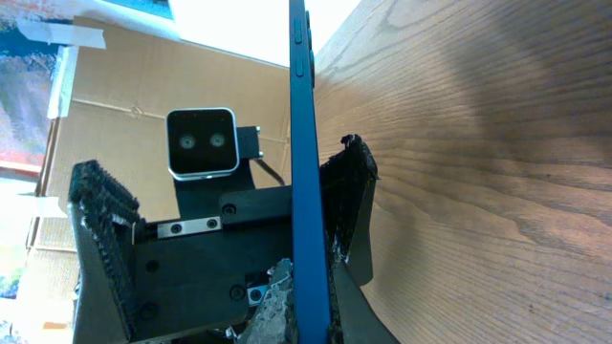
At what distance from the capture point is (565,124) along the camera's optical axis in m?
0.173

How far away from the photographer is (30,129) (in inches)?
29.33

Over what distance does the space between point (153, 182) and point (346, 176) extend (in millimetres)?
803

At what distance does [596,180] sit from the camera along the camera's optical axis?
0.505ft

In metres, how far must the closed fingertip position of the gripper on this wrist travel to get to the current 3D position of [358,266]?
0.059

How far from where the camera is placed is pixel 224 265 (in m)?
0.157

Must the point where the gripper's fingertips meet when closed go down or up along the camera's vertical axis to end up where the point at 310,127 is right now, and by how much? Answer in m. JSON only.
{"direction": "up", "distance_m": 0.049}

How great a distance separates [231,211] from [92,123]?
31.22 inches

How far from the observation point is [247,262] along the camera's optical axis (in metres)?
0.161

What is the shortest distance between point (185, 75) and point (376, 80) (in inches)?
23.49

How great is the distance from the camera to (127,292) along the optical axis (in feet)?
0.401

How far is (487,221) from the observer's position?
0.692 ft

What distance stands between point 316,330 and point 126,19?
0.933 meters

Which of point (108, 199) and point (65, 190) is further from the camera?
point (65, 190)

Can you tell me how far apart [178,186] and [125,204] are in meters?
0.048

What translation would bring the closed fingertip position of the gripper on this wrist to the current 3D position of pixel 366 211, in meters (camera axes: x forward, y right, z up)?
(0.034, 0.027, 0.018)

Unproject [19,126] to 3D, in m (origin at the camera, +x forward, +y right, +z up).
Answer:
(0.740, -0.683, 0.106)

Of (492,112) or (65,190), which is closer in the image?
(492,112)

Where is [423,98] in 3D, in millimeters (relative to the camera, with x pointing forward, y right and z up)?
(309, 120, 72)

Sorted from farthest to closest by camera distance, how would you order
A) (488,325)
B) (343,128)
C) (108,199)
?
(343,128) > (488,325) > (108,199)

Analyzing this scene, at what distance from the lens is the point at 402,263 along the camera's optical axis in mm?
291

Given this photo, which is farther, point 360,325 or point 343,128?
point 343,128

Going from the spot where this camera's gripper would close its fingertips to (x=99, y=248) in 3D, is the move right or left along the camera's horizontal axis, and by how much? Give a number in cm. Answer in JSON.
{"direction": "left", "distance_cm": 6.5}

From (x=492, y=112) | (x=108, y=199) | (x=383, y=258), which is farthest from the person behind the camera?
(x=383, y=258)

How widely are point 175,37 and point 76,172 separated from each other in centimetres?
84.8

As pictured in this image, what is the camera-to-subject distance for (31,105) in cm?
74.3

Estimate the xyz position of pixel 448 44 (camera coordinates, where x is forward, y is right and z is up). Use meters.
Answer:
(0.288, 0.135, 0.118)
